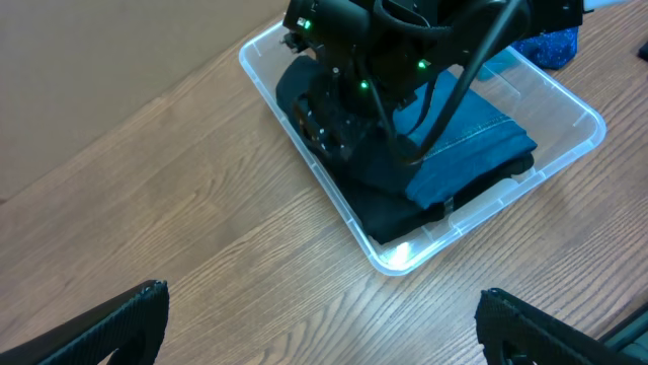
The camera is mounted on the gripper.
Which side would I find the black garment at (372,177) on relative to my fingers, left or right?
right
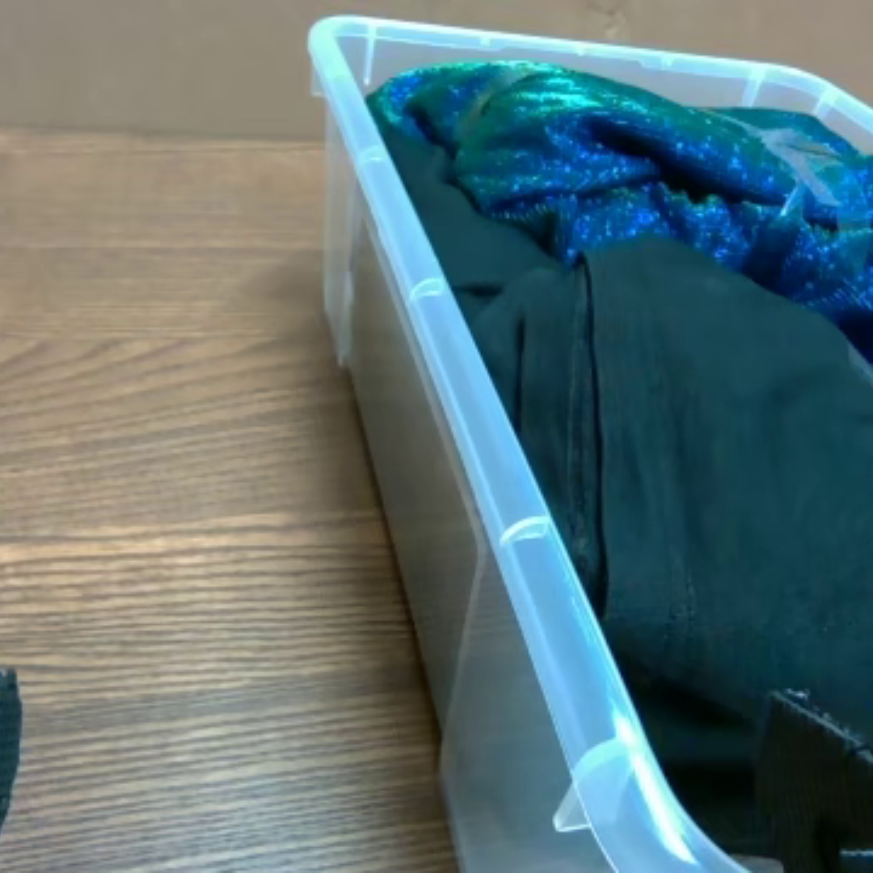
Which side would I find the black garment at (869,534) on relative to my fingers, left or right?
right
